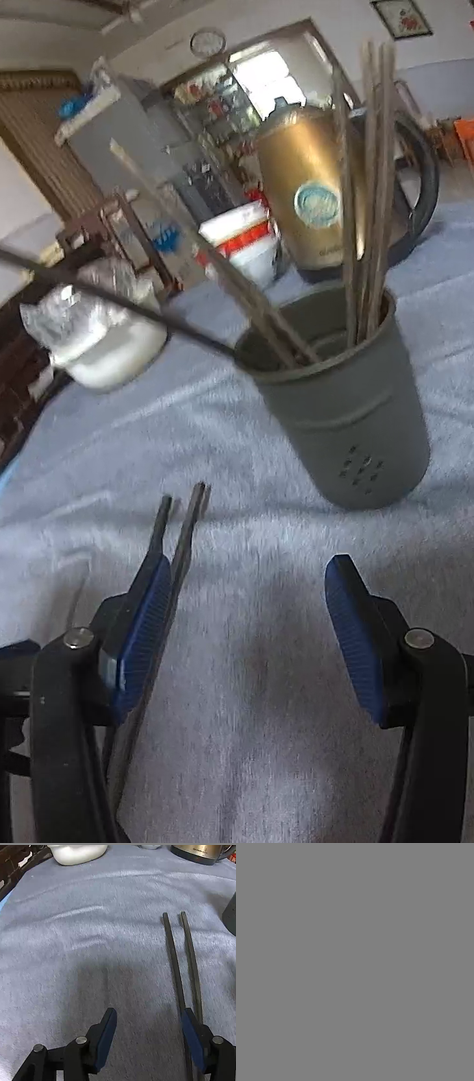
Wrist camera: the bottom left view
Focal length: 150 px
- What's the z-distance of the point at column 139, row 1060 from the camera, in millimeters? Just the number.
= 123
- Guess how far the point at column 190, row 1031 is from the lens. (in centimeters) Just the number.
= 8
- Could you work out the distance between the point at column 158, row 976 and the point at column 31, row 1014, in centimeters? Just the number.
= 16
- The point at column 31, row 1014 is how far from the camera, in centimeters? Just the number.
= 15
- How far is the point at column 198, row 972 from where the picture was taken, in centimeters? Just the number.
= 16
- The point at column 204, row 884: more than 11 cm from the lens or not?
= Yes.
